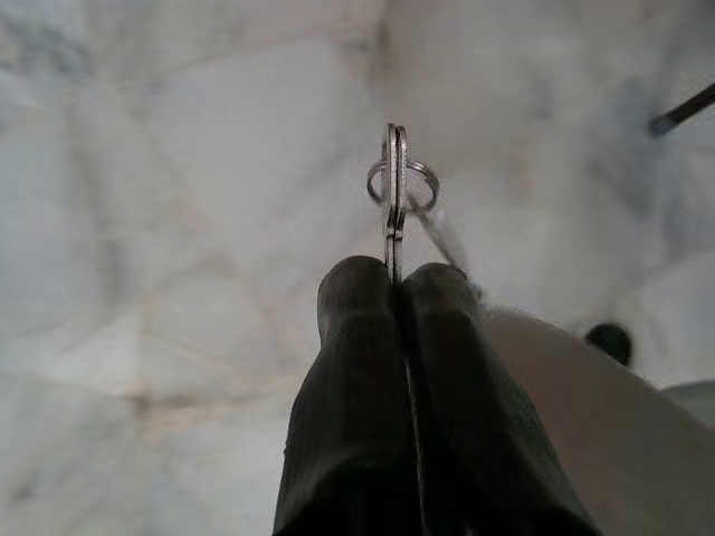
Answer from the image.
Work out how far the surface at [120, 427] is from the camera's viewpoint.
The surface at [120, 427] sits about 0.649 m away.

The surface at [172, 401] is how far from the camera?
It's roughly 0.643 m from the lens.

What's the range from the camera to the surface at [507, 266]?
Looks like 0.626 m.

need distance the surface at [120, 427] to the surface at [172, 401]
~0.088 m

